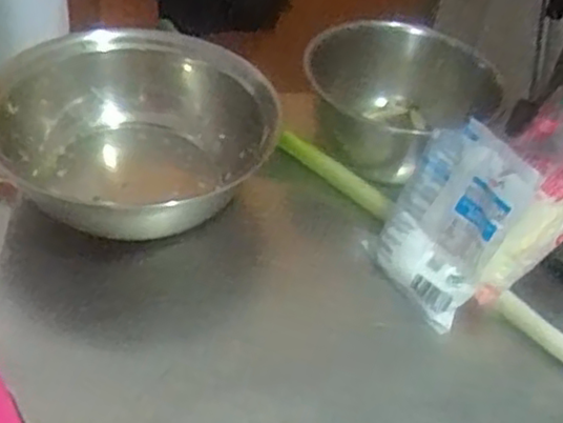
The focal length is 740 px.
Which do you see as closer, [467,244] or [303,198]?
[467,244]

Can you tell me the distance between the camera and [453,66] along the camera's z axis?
2.591 ft

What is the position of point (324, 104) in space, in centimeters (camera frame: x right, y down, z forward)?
(4.2, -10.5, 73.0)

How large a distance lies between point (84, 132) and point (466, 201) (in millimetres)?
378

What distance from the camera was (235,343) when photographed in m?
0.600

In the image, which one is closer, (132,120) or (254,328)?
(254,328)

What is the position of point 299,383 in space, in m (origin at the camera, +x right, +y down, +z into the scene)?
(0.014, 0.133, 0.573)

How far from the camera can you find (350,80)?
87.4cm

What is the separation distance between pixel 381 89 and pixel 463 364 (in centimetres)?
36.1

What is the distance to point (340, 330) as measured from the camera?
0.623 metres

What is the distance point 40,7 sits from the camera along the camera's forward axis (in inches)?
63.37

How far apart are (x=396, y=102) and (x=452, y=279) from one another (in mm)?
290

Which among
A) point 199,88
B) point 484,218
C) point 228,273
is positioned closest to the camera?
point 484,218

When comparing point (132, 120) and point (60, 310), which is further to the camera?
point (132, 120)

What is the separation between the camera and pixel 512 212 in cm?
57.4

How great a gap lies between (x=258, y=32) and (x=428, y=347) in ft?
3.902

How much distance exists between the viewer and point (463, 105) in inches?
30.99

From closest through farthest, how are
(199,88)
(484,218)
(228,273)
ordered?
(484,218)
(228,273)
(199,88)

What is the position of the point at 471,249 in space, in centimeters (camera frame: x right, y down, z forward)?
(15.5, 3.1, 60.9)

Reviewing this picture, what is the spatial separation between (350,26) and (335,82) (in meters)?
0.077

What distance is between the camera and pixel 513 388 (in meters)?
0.584

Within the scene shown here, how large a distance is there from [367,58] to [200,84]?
211 millimetres

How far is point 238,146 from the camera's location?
2.414ft
